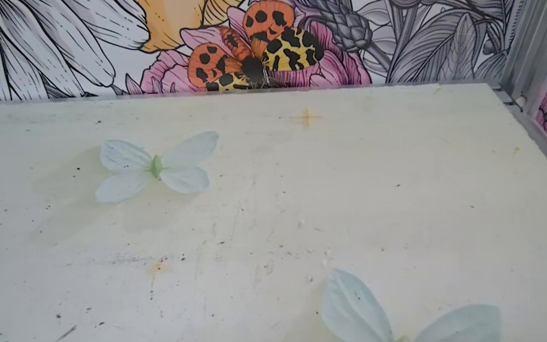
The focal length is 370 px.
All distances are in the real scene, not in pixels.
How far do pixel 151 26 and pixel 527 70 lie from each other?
40.5 cm

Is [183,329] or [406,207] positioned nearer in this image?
[183,329]

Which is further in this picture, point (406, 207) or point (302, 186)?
point (302, 186)

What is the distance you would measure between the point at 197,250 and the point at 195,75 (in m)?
0.251

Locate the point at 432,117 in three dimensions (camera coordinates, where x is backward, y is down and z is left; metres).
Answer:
(-0.346, -0.046, -0.153)

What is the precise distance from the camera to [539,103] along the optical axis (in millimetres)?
400

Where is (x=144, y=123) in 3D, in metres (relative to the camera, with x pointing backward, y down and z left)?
(-0.378, -0.040, 0.121)

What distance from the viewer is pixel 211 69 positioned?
44.2cm

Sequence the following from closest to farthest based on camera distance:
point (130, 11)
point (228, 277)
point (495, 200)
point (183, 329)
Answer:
point (183, 329), point (228, 277), point (495, 200), point (130, 11)

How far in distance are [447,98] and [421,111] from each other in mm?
40

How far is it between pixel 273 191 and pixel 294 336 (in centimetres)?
11.6

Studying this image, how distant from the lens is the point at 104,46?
16.96 inches

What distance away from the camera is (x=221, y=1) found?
0.400 m

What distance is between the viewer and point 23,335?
0.215 meters

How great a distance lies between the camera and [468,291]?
20.5 centimetres

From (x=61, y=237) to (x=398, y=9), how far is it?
0.368 m

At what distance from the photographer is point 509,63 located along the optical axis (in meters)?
0.416

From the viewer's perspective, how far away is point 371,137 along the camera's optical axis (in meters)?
0.330

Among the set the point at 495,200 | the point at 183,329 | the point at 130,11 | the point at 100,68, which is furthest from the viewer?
the point at 100,68

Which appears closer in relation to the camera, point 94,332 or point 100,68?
point 94,332

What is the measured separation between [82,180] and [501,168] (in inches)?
13.42

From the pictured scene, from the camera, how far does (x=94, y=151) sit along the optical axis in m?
0.348

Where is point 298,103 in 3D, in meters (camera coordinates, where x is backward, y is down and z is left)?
(-0.385, -0.062, -0.027)
